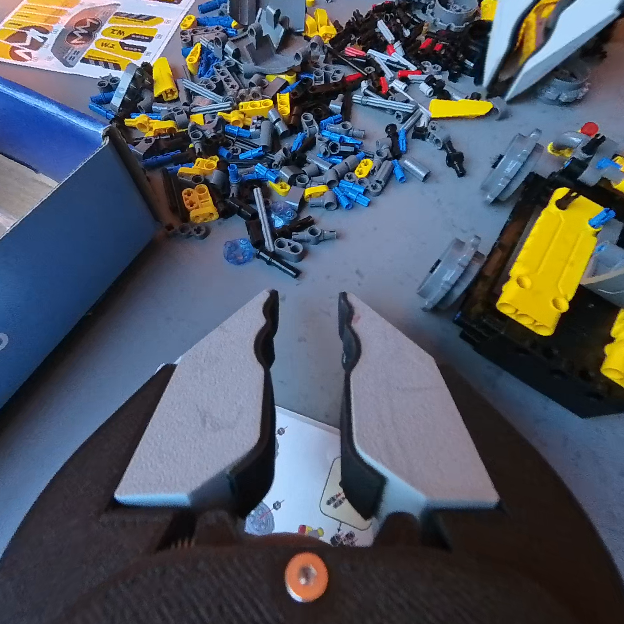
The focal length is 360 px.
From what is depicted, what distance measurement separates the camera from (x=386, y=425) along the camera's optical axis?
76 millimetres

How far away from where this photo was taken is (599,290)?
0.464 feet

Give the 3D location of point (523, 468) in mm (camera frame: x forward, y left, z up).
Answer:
(67, -41, -30)

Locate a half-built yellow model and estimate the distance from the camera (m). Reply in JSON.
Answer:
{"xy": [575, 270], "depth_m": 0.151}

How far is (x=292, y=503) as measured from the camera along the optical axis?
14.2cm

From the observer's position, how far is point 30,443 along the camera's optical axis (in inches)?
5.89

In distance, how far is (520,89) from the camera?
23.2 centimetres

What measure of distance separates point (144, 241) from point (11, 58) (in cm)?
20.8

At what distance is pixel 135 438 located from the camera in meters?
0.073

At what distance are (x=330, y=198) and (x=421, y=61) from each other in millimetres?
147

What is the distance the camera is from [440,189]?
217 millimetres

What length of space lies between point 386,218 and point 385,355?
0.427ft

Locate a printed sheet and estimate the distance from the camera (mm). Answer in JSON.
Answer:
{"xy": [308, 487], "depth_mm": 144}

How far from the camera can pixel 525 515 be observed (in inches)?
2.35

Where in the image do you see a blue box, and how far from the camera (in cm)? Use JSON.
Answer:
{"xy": [0, 270], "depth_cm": 12.3}

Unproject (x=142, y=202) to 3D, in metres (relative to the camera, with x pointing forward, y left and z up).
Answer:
(0.170, 0.079, 0.051)

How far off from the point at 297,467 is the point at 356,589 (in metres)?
0.105
